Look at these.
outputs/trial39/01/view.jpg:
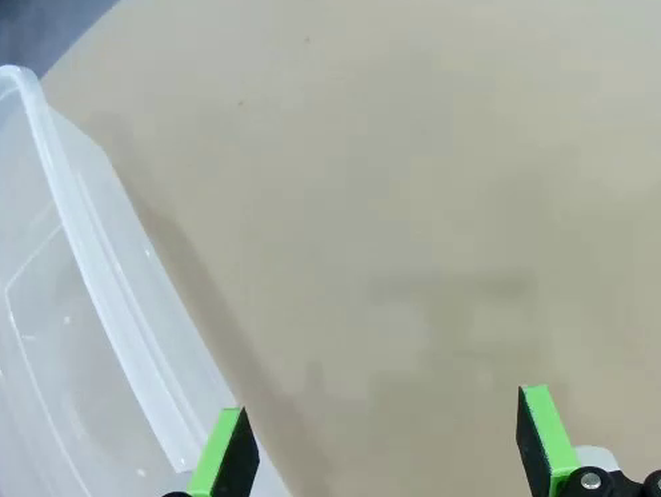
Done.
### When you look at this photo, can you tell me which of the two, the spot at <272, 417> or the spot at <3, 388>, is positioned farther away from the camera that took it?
spot at <3, 388>

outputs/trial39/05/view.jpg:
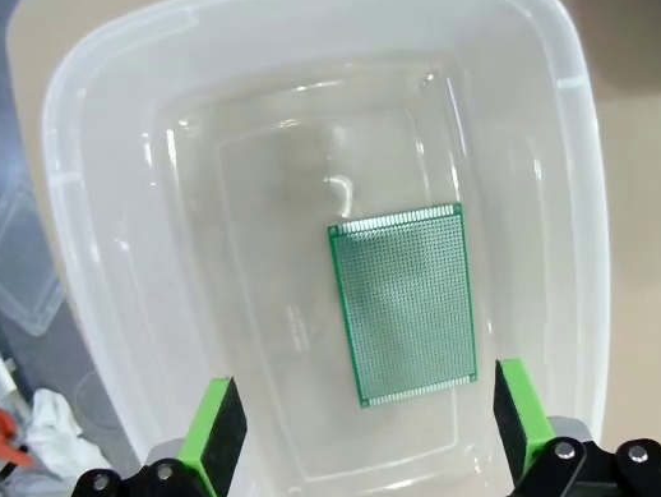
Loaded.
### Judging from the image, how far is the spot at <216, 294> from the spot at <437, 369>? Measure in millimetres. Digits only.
149

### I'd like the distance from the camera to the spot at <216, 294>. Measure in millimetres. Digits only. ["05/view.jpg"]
270

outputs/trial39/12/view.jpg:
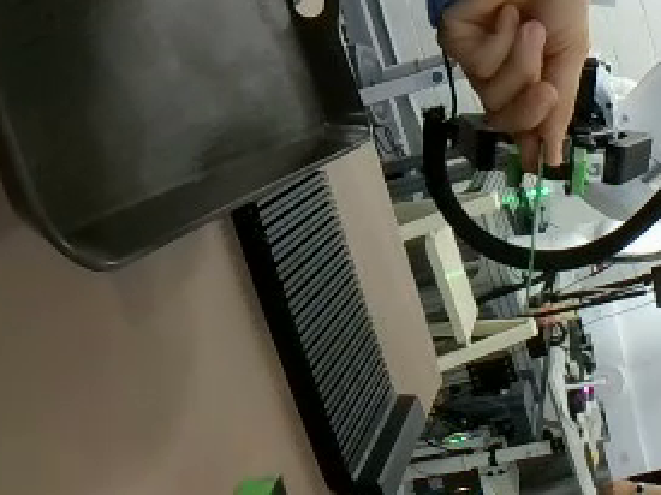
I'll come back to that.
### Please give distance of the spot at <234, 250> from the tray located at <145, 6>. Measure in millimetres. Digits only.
275

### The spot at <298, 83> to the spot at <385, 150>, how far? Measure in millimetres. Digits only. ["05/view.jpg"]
63

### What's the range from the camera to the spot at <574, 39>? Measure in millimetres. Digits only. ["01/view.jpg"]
243

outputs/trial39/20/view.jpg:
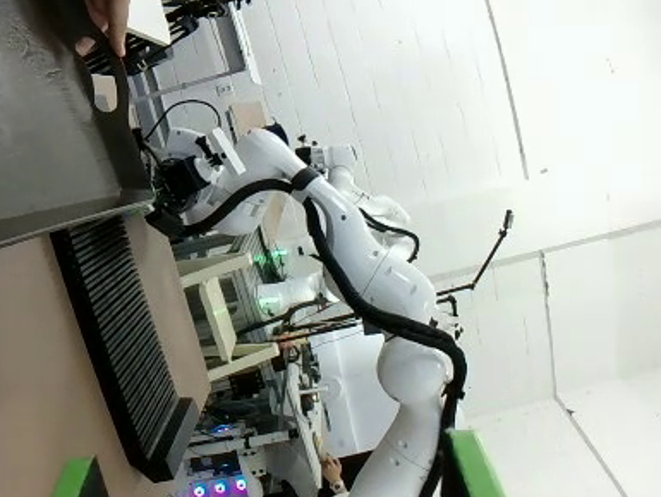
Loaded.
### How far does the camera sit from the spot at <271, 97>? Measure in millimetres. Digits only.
4272

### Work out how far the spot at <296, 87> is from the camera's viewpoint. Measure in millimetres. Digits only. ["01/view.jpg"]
279

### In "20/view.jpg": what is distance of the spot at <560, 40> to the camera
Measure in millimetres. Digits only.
4171

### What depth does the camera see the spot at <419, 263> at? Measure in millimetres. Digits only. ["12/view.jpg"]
2324

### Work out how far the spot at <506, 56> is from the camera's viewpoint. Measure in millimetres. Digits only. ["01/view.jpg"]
251

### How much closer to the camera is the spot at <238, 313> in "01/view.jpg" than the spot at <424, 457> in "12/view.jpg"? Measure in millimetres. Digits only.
2815

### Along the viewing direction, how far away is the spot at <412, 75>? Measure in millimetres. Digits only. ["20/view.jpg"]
4251

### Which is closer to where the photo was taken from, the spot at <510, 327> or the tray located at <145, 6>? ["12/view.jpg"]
tray located at <145, 6>

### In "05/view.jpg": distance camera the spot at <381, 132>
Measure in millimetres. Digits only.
257

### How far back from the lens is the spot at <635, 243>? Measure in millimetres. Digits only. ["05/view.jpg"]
287

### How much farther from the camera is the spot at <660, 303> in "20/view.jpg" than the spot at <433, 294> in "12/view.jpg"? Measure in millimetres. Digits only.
2360

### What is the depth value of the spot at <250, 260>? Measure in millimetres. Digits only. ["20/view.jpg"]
2183

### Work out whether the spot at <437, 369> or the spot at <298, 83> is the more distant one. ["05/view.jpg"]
spot at <437, 369>

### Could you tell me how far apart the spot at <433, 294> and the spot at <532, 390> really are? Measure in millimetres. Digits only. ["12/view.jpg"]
632

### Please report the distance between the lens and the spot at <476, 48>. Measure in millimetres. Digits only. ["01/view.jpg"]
256

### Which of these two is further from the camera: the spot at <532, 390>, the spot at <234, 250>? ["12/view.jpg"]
spot at <532, 390>

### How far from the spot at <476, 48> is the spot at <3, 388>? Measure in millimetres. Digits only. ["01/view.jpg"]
409

